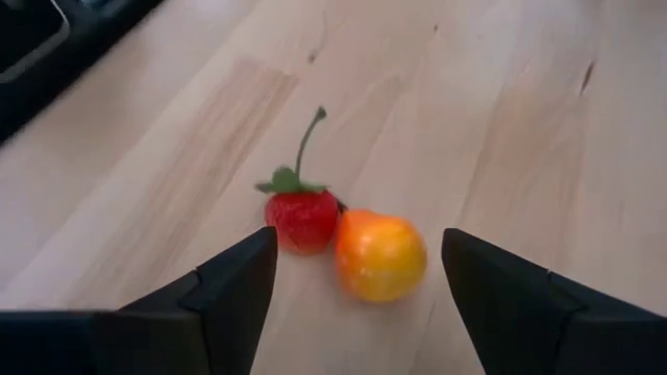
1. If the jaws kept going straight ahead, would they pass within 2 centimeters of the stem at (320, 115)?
no
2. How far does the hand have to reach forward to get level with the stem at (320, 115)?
Along the gripper's pointing direction, the stem at (320, 115) lies ahead of the fingertips by 6.8 centimeters.
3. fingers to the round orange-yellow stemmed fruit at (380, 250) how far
Right now, the round orange-yellow stemmed fruit at (380, 250) is 0.6 centimeters from the gripper tips.
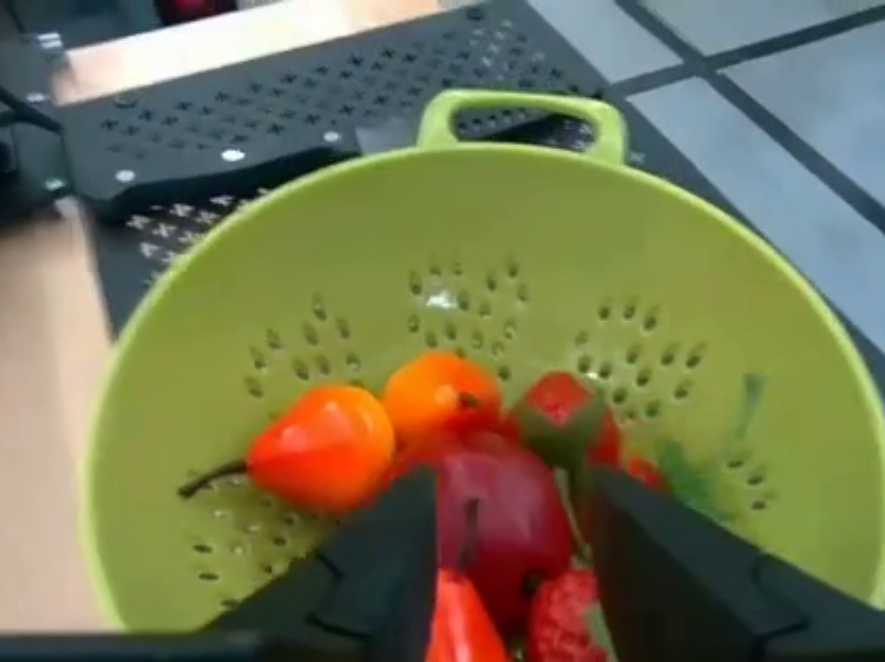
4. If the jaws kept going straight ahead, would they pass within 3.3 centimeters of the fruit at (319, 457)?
no
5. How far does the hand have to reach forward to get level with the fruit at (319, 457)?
Along the gripper's pointing direction, the fruit at (319, 457) lies ahead of the fingertips by 4.8 centimeters.
